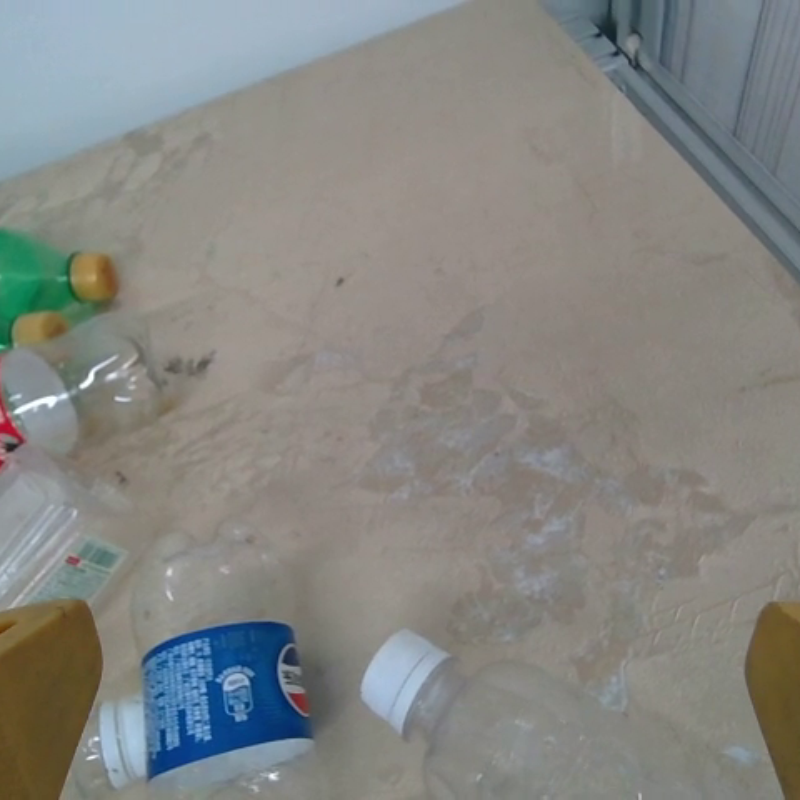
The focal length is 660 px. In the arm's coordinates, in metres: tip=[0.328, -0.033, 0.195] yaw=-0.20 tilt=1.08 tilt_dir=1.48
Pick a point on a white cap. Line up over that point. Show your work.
White cap: at (405, 662)
Where the gripper would land: (507, 744)
Error right in the image ≈ -0.034 m
Error up in the image ≈ 0.026 m
Image right, in the arm's axes = (cos(yaw), sin(yaw)) = (cos(-0.20), sin(-0.20)) = (0.980, -0.199)
Image up, in the arm's axes = (-sin(yaw), cos(yaw)) = (0.199, 0.980)
Move = error right × image right + error up × image up = -0.034 × (0.980, -0.199) + 0.026 × (0.199, 0.980) = (-0.028, 0.032) m
New position = tip + move = (0.328, -0.033) + (-0.028, 0.032) = (0.300, -0.001) m
Distance to move = √((-0.028)² + 0.032²) = 0.043 m
Lined up already (within 0.02 m)? 0.043 ≥ 0.02, so no
